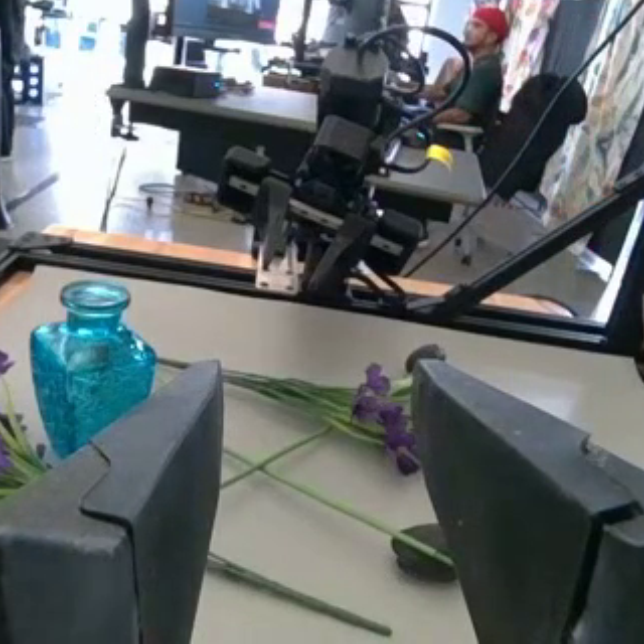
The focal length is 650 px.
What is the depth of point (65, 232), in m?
0.873
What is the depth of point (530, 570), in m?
0.071
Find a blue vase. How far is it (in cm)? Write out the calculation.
Location: (91, 363)
Edges: (34, 384), (141, 338)
Apparent size = sqrt((141 - 34)^2 + (384 - 338)^2) = 116 px
Physical size: about 7.9 cm
Distance from the camera = focal length * physical size / apparent size = 650 * 7.9 / 116 = 44.3 cm
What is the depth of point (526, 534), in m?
0.071
